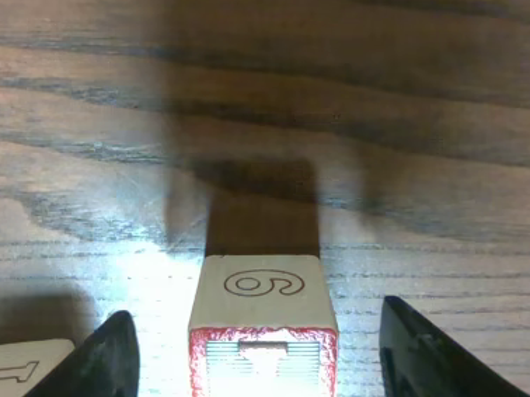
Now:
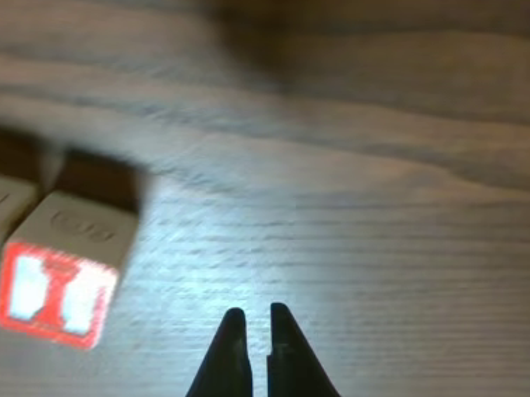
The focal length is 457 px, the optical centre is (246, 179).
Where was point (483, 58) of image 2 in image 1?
out of view
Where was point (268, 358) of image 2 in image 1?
on the gripper
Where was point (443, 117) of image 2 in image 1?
out of view
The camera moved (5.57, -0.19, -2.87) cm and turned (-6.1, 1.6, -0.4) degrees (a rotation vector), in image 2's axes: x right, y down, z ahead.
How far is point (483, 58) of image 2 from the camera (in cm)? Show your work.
Same point in image 1: out of view, so can't triangulate
Depth by eye ~ 12.9 cm
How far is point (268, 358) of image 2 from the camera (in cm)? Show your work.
Same point in image 1: it moves with the camera, so can't triangulate
Depth by eye ~ 7.1 cm
